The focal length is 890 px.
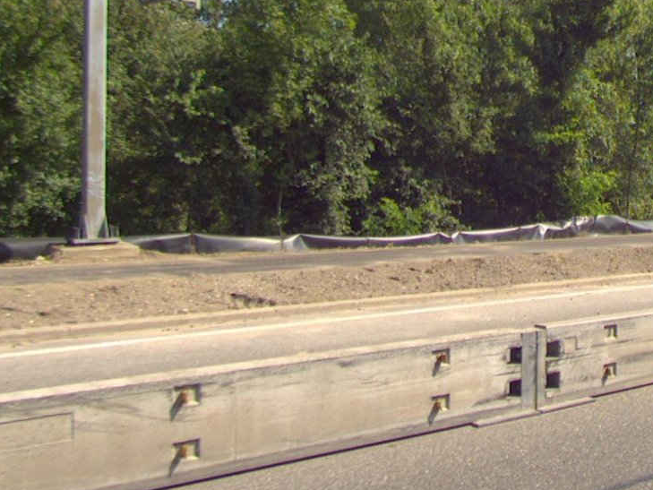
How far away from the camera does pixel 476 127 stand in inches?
746

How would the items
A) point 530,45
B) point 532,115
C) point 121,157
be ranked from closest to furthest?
point 121,157 < point 532,115 < point 530,45

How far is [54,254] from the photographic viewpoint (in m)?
13.4

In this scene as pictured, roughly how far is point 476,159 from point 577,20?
426 centimetres

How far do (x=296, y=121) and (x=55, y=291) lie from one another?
740 cm

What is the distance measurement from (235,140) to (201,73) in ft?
4.01

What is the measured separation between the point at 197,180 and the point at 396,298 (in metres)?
7.06

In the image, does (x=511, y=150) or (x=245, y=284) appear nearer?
(x=245, y=284)

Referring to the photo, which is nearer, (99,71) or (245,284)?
(245,284)

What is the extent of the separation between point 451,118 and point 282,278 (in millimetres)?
8835

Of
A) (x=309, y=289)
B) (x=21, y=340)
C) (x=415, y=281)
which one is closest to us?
(x=21, y=340)

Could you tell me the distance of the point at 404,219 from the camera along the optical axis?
59.4ft

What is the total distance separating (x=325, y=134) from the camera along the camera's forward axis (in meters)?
17.7

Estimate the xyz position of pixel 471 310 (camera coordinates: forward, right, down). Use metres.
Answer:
(10.03, 1.65, 0.72)

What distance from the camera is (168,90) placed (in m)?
16.3

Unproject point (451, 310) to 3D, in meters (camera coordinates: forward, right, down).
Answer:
(10.03, 1.42, 0.71)

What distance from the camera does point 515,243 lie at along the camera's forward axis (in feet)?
52.7

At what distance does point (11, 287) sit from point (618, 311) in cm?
644

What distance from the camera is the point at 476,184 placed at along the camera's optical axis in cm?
2135

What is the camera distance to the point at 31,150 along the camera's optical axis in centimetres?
1589

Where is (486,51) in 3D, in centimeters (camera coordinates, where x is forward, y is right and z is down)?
(1965, 359, -420)

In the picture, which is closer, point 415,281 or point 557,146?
point 415,281

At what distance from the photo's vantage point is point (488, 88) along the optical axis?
21278 mm
